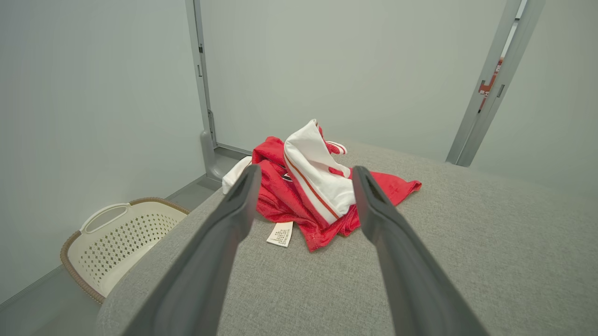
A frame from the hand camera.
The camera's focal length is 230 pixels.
Please compare the spot at x=354, y=269 and the spot at x=144, y=14 and say which is nearer to the camera. Answer: the spot at x=354, y=269
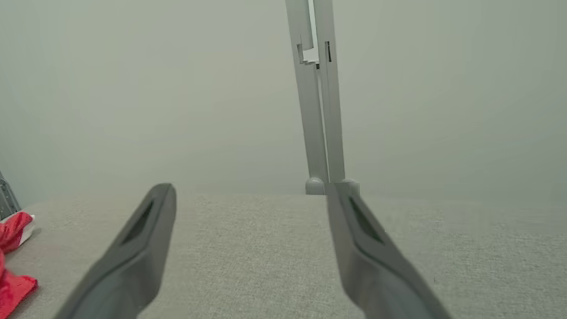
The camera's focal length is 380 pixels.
Please compare the spot at x=130, y=128 and the spot at x=261, y=27 and say which is nearer to the camera. Answer: the spot at x=261, y=27
